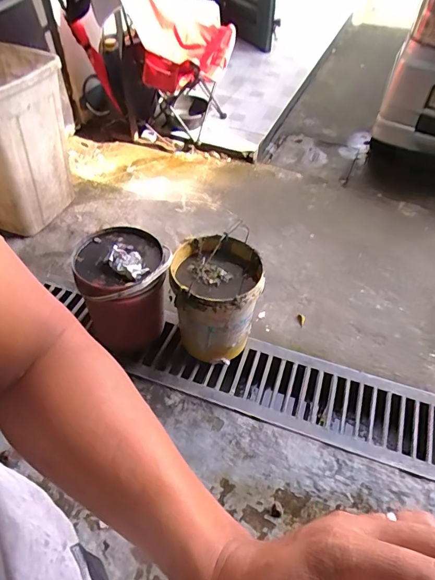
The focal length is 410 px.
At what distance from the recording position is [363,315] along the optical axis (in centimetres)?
174.9

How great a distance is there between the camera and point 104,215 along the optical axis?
90.71 inches

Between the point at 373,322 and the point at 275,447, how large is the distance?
2.330ft

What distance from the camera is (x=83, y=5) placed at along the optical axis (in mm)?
2275

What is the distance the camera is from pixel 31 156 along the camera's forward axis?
193.1cm

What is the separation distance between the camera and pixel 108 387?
31.0cm

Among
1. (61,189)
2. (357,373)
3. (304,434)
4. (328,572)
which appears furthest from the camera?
(61,189)

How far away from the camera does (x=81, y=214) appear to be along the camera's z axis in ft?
7.469

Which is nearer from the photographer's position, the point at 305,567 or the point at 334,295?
the point at 305,567

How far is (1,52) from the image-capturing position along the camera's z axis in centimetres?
212.4

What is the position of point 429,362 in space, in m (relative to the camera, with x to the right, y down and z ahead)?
(0.815, 0.278, 1.594)

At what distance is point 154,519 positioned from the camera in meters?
0.261

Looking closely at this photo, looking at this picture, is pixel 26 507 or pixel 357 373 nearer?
pixel 26 507

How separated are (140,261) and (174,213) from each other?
0.974 metres

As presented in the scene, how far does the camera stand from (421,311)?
5.817 feet

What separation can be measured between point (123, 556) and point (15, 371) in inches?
41.49

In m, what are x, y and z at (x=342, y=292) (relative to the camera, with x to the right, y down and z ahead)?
(0.561, 0.010, 1.854)

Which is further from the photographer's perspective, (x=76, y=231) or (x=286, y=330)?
(x=76, y=231)

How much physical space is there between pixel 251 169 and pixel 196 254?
138.5 centimetres

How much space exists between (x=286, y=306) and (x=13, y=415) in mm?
1562

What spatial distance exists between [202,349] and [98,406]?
47.81 inches

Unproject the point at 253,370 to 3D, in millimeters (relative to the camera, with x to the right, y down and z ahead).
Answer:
(141, 316, 1634)

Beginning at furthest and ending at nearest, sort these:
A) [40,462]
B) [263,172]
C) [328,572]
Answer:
[263,172], [40,462], [328,572]
